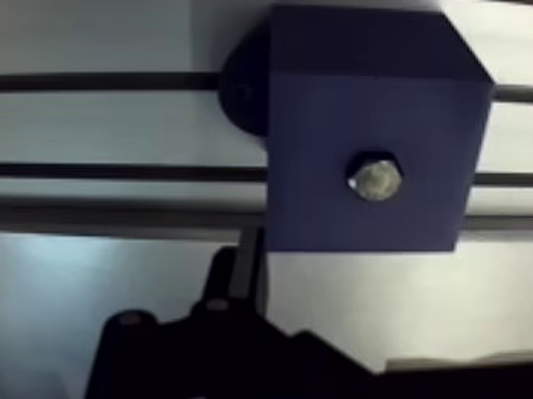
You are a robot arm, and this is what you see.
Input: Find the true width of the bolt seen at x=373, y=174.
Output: about 1.8 centimetres
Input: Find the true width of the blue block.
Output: about 7.3 centimetres
